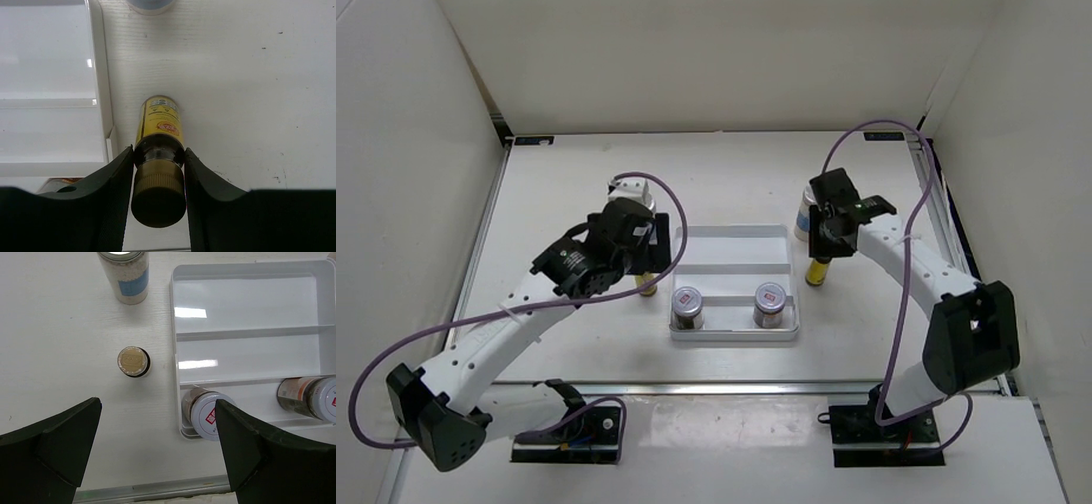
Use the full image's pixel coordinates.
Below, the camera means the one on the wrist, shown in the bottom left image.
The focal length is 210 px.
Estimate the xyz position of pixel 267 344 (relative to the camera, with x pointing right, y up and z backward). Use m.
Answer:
(0.181, 0.062, -0.357)

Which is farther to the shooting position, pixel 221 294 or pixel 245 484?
pixel 221 294

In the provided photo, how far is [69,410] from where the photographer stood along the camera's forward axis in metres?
0.115

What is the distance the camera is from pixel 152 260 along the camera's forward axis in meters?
0.341

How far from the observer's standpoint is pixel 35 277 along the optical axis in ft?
1.076

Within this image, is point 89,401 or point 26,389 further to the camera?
point 26,389

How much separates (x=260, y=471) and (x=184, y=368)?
0.277 meters

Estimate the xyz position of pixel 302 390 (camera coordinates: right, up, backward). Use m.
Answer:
(0.204, -0.015, -0.300)

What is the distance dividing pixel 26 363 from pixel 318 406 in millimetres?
438

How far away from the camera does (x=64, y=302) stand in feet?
1.093

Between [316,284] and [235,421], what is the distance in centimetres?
39.2

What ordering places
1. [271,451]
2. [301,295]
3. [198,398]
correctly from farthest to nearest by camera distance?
[301,295]
[198,398]
[271,451]

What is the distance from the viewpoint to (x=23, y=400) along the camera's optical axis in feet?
1.100

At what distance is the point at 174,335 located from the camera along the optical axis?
32.7 cm

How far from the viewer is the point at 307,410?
0.953 feet

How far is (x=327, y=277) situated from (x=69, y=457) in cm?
44.9

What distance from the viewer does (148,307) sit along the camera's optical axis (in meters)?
0.344
